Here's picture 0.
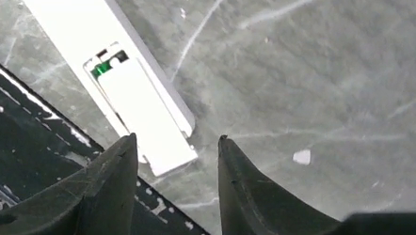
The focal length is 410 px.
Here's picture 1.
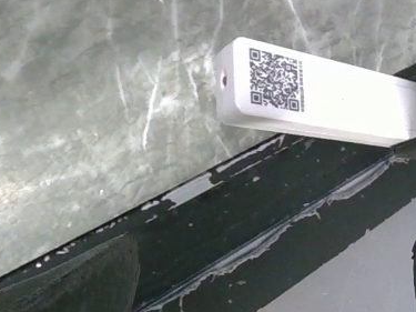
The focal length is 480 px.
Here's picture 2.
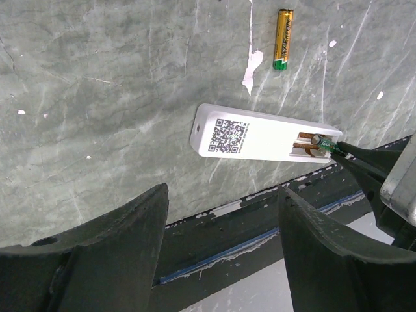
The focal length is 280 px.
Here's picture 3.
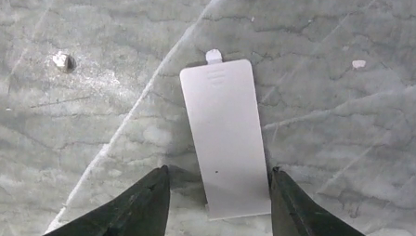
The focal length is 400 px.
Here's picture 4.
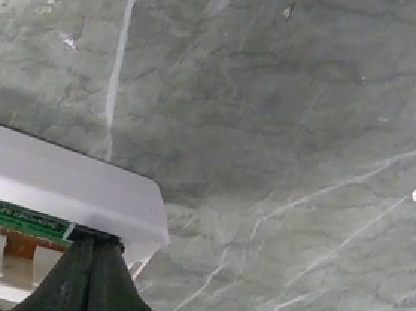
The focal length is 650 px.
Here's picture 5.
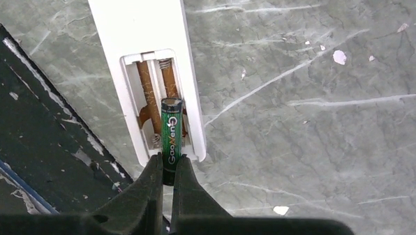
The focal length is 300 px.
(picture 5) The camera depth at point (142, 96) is 141 mm.
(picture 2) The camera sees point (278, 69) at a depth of 214 mm.
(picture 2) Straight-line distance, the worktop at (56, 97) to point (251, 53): 132 mm.
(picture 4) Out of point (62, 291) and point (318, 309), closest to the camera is point (62, 291).
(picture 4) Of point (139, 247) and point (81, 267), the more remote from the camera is point (139, 247).
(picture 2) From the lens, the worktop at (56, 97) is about 168 mm away.
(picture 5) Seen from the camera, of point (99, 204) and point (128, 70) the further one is point (99, 204).
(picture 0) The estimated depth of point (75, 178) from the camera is 101 mm.
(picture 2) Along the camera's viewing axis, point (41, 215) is 196 mm out.
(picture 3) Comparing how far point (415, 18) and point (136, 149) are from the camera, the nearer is point (415, 18).
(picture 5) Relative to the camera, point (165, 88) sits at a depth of 139 mm.
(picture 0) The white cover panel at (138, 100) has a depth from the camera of 205 mm.
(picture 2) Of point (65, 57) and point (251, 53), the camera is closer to point (65, 57).
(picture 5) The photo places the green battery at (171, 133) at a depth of 135 mm.
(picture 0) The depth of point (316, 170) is 235 mm.
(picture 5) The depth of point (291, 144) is 177 mm.
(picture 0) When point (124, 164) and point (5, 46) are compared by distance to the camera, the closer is point (124, 164).
